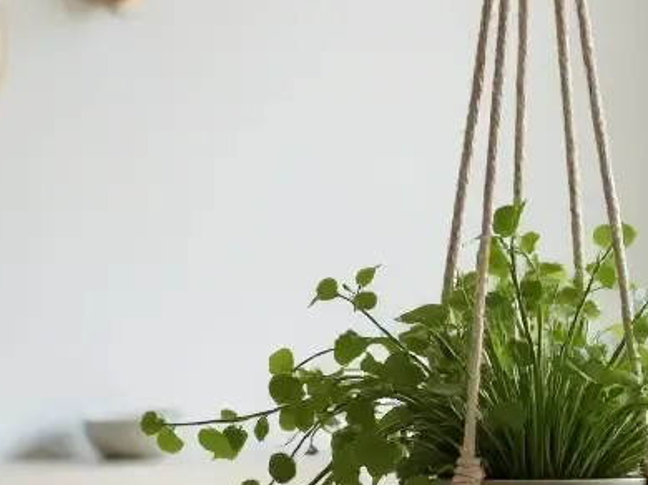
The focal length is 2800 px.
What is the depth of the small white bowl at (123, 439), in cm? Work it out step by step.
Edge pixels: (84, 422), (163, 453)
Actual size ≈ 8.2 cm
Size in the image = √((163 - 84)² + (453 - 422)²) = 85 px
Distance from the camera = focal length × actual size / size in the image = 2800 × 8.2 / 85 = 270.1 cm
